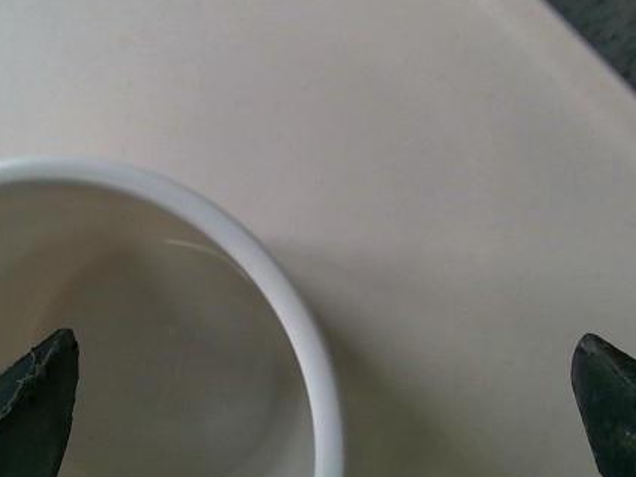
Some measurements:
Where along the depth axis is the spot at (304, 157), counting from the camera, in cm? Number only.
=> 18.8
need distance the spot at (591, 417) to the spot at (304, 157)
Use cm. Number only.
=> 11.5
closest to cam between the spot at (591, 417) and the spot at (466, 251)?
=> spot at (591, 417)
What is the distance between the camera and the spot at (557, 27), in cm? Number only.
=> 18.7
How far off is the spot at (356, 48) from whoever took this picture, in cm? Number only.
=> 19.2
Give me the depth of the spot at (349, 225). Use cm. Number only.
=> 18.7
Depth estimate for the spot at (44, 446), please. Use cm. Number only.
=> 8.5
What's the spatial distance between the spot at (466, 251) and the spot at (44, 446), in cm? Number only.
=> 13.7
